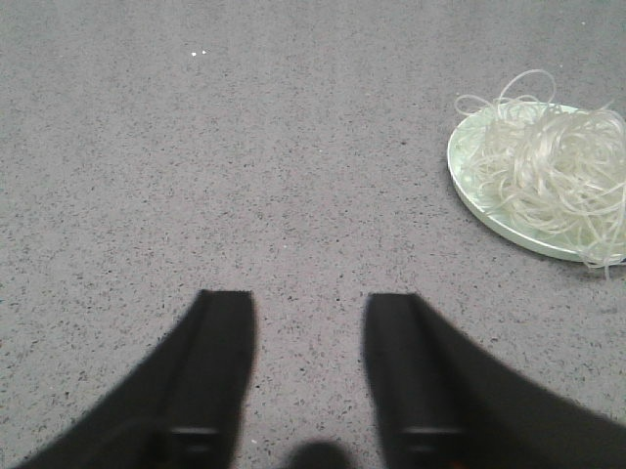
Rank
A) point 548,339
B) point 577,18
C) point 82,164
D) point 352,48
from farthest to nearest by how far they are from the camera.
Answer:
1. point 577,18
2. point 352,48
3. point 82,164
4. point 548,339

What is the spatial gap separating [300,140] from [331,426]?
0.26m

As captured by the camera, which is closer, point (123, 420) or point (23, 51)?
point (123, 420)

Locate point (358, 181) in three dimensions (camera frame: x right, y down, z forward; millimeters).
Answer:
(39, -27, 416)

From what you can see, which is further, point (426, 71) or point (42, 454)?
point (426, 71)

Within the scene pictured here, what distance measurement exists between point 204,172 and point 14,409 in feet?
0.73

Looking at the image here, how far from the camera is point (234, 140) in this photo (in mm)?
454

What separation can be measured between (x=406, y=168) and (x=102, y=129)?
0.29 m

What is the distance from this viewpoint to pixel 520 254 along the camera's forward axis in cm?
36.2

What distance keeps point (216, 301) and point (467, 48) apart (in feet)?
1.81

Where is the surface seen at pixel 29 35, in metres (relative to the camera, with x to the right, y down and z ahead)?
(-0.346, -0.216, 0.589)

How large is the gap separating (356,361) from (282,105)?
285mm

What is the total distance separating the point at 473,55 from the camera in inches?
22.13

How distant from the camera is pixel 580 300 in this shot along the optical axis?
335mm

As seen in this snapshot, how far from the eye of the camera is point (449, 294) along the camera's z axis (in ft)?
1.11

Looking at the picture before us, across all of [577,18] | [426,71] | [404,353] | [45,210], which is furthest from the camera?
[577,18]

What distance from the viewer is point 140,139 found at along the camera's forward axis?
0.46 metres

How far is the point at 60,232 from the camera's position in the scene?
1.233ft

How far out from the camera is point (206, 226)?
38.0cm

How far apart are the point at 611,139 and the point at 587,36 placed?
0.34 m

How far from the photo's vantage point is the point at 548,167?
33.1 centimetres

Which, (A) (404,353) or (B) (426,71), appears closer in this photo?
(A) (404,353)

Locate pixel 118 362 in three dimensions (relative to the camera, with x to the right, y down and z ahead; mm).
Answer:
(-122, 94, 303)
